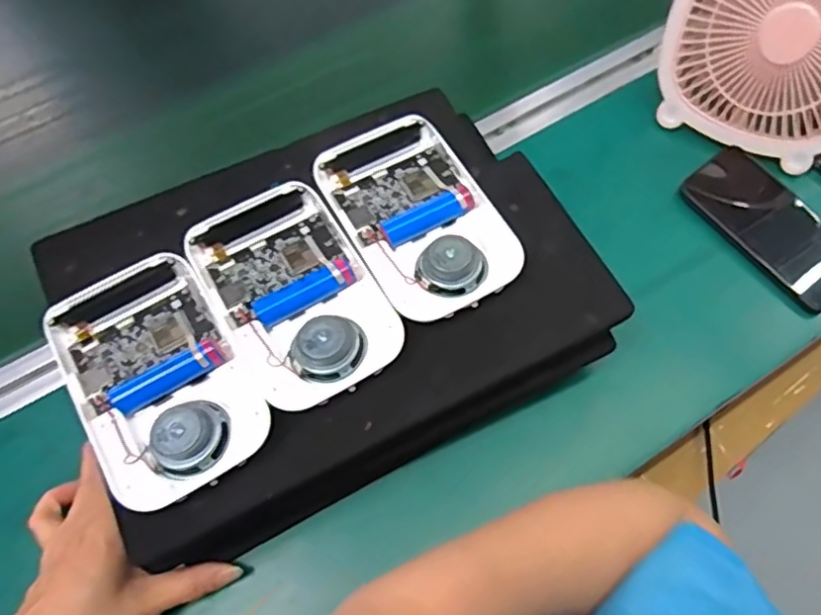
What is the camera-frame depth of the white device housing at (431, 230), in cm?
40.4
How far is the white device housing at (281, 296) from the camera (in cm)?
38.1
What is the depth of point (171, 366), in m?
0.347
